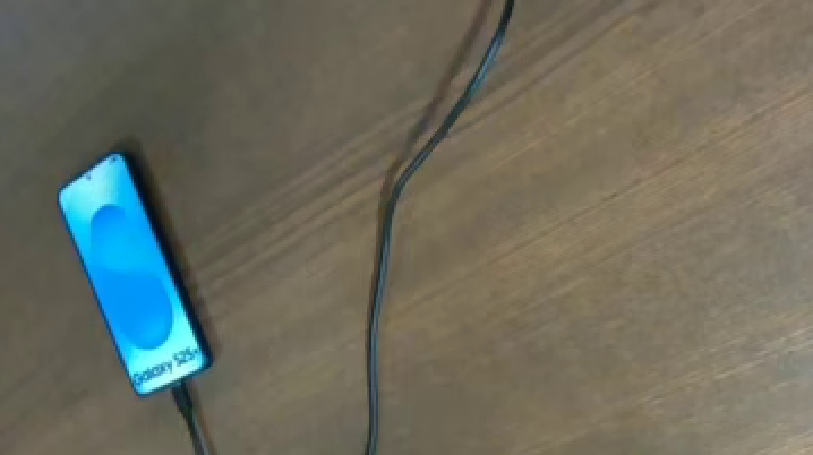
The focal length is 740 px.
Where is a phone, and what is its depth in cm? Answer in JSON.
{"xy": [152, 322], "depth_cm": 50.1}
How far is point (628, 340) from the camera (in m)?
0.39
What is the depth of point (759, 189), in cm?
35.5
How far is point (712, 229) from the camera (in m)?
0.37
